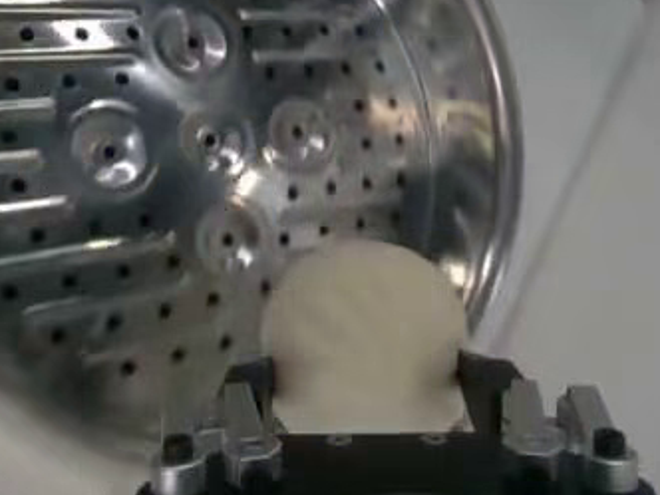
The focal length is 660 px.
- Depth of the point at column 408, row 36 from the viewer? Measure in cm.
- 38.4 cm
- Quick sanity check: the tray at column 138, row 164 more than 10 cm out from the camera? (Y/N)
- Y
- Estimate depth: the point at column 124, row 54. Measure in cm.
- 32.1 cm
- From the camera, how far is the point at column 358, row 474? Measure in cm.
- 15.1 cm
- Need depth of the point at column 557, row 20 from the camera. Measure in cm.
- 68.0 cm
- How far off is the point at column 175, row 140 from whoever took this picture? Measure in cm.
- 33.0 cm
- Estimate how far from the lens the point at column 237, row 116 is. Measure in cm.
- 34.7 cm
